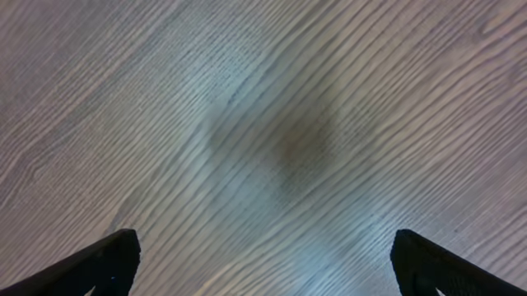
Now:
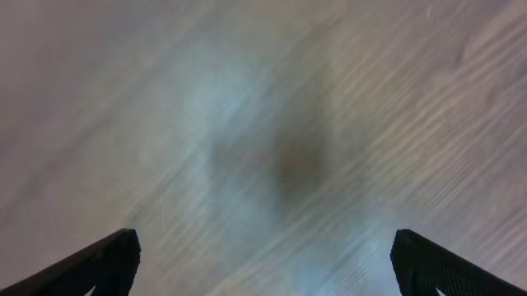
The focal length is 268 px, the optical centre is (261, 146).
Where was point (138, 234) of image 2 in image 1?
[136, 220]
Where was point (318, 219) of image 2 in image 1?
[322, 205]
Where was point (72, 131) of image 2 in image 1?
[63, 112]
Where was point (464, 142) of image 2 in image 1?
[481, 124]
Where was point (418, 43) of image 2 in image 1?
[437, 14]
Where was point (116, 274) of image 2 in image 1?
on the gripper
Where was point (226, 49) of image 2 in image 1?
[224, 22]
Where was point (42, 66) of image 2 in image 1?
[26, 42]
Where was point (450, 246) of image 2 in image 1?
[461, 233]
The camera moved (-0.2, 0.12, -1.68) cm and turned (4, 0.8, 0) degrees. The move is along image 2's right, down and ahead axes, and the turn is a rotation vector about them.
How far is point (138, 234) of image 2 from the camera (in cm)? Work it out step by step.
Same point in image 1: (136, 220)
Lens distortion: small
With the camera's turn undone = (136, 220) rotated by (-4, -0.8, 0) degrees = (129, 241)
Shift in x = 129 − 138 = -9 px, too small to triangulate
Depth ≈ 28.2 cm
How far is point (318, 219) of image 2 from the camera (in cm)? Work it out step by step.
Same point in image 1: (322, 205)
Lens distortion: small
With the camera's turn undone = (322, 205) rotated by (-4, -0.8, 0) degrees = (319, 225)
Shift in y = 225 − 219 = 6 px, too small to triangulate
Depth ≈ 28.0 cm
